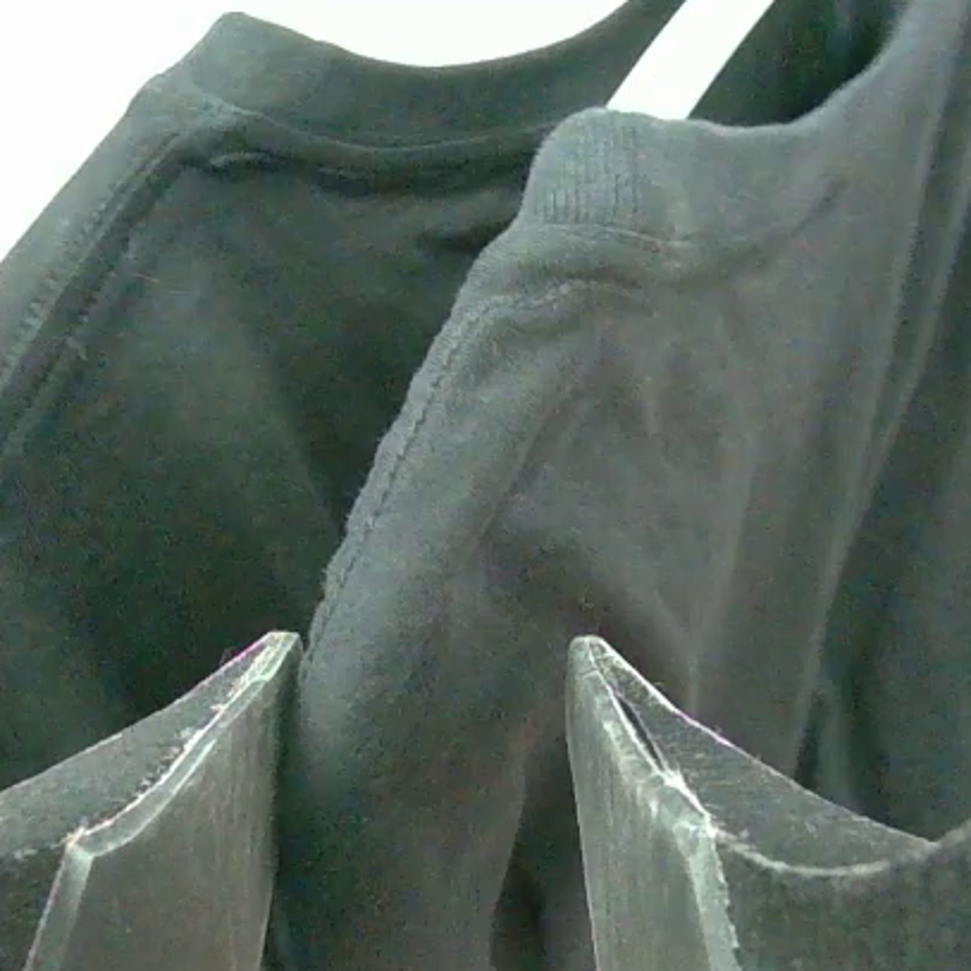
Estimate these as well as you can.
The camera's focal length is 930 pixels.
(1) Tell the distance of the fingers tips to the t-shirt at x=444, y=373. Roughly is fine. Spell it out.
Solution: five centimetres
